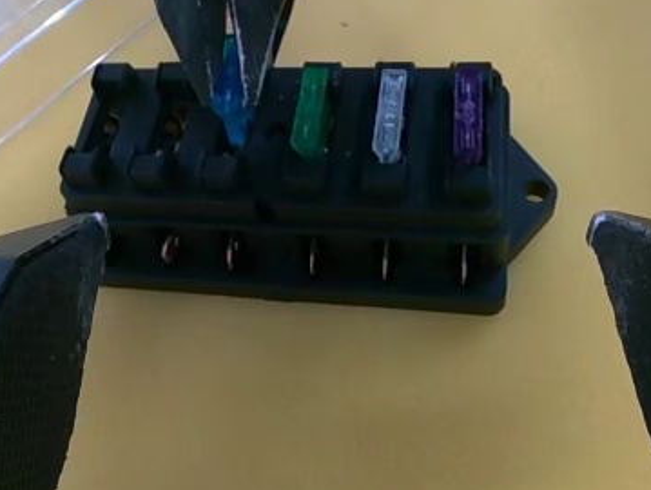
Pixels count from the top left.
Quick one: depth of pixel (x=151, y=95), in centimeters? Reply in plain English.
In camera coordinates, pixel (x=151, y=95) has a depth of 16.8 centimeters.

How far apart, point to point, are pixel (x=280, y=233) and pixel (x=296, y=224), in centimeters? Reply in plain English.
The actual distance between pixel (x=280, y=233) and pixel (x=296, y=224) is close to 0.4 centimeters.

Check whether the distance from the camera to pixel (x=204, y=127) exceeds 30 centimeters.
No

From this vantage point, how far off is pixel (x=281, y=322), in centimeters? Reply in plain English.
The z-distance from the camera to pixel (x=281, y=322) is 16.3 centimeters.

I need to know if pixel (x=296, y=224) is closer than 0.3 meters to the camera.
Yes

